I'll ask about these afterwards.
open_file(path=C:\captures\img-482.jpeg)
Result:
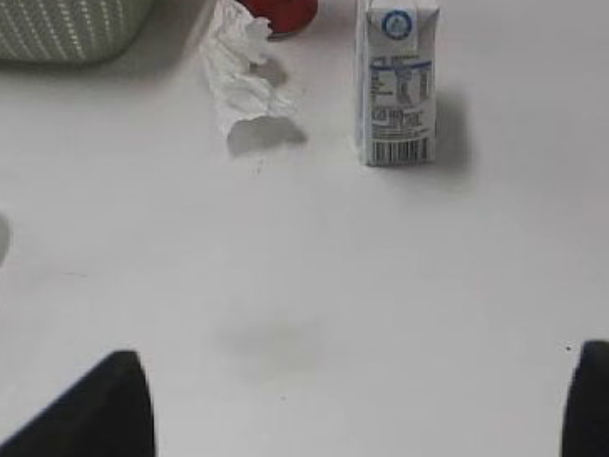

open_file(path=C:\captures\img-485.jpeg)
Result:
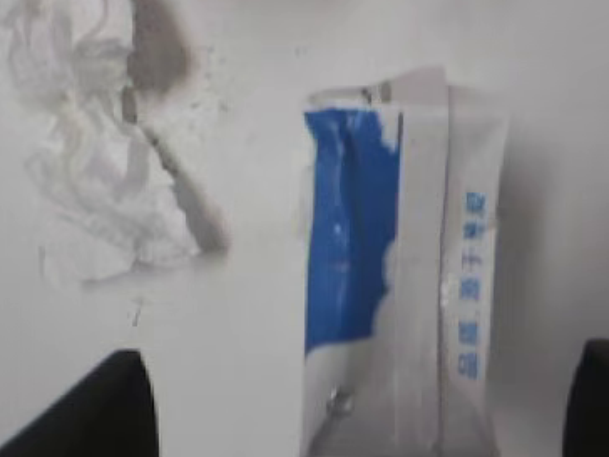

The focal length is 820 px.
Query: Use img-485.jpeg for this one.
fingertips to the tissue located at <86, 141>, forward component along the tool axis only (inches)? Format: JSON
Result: {"answer_in": 4.6}
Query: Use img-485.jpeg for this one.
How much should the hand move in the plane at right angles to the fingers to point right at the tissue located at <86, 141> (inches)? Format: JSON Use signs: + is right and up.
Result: {"right_in": -2.9, "up_in": 0.2}
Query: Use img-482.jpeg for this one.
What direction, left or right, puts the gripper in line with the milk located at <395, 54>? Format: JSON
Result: {"answer": "right"}
